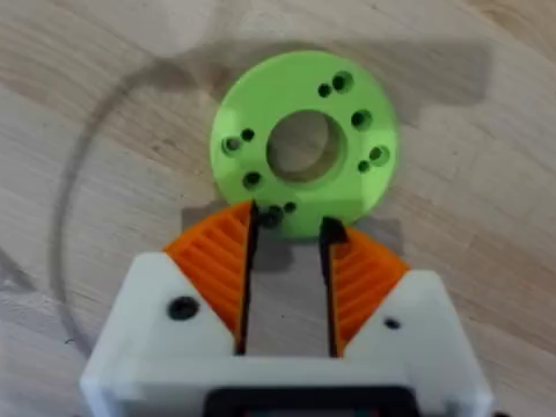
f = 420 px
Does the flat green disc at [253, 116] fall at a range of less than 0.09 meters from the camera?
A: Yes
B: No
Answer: B
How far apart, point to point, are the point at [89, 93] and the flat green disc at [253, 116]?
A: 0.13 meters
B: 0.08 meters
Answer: B
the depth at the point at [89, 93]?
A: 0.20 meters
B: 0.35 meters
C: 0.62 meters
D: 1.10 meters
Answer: A
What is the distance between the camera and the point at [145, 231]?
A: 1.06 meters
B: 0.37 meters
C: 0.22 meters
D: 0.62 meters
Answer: C
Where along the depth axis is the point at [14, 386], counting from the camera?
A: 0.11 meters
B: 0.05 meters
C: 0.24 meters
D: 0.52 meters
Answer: C
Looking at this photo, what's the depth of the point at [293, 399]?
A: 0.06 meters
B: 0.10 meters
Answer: B
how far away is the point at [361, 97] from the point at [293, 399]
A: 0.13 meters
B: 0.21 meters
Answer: A
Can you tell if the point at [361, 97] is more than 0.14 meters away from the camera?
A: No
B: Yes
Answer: B
